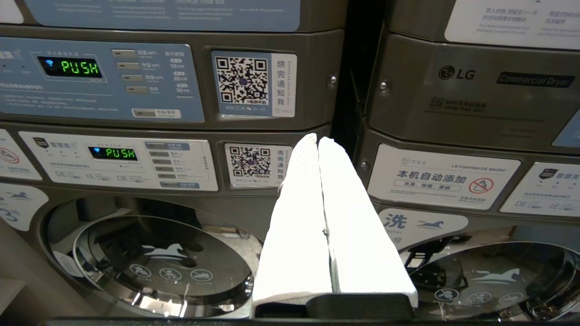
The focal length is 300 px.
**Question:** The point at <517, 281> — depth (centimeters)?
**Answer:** around 64.9 centimeters

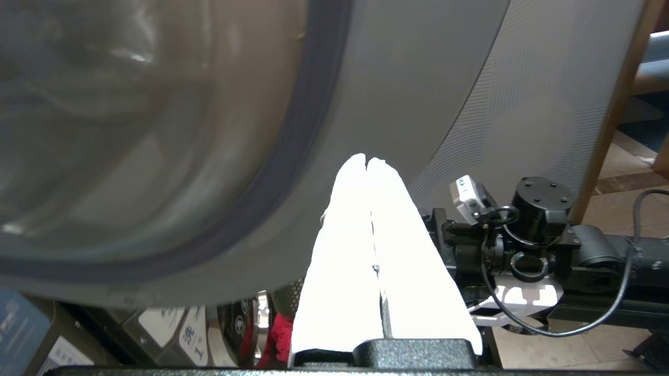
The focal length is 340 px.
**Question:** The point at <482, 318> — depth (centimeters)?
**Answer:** around 47.5 centimeters

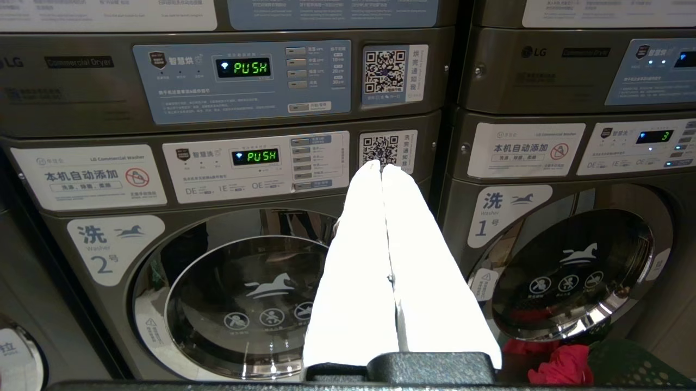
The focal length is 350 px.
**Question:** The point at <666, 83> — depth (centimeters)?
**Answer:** around 58.5 centimeters

